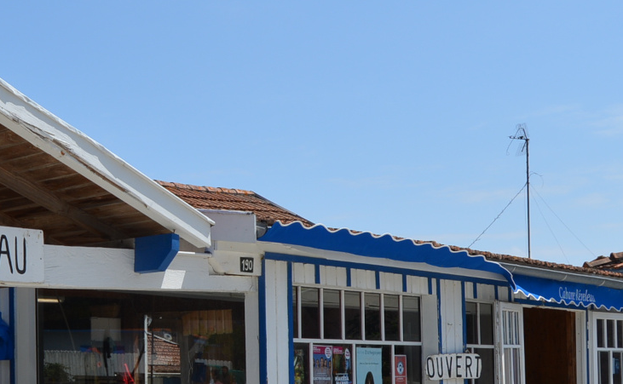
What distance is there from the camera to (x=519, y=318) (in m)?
13.4

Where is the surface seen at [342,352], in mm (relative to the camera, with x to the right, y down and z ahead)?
(274, 1439, 10679)

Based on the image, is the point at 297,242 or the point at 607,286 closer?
the point at 297,242

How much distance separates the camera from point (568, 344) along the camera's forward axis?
1479 cm

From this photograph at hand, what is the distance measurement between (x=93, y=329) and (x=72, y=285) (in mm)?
3400

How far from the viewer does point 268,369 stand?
9710mm

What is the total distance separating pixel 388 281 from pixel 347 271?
2.11 feet

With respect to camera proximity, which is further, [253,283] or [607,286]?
[607,286]

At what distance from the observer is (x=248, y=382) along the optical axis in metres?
9.79

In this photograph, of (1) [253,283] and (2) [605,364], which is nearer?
(1) [253,283]

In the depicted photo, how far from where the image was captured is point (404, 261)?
1110cm

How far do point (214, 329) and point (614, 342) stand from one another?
6.94 m

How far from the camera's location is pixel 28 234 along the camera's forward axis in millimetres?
7524

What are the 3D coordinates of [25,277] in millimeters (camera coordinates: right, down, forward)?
(-1792, 533, 7473)

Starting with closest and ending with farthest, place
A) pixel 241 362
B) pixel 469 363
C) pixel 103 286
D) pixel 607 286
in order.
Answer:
pixel 103 286 < pixel 241 362 < pixel 469 363 < pixel 607 286

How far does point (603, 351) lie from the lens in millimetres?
15134

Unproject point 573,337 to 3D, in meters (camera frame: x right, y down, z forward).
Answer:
(3.22, 1.79, 14.71)

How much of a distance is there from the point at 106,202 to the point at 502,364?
18.7ft

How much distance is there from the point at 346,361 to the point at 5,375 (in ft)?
10.9

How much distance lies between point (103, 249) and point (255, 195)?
7.57 m

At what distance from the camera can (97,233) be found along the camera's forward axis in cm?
888

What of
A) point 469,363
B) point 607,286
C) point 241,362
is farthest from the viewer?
point 607,286

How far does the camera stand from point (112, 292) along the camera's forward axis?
1124 cm
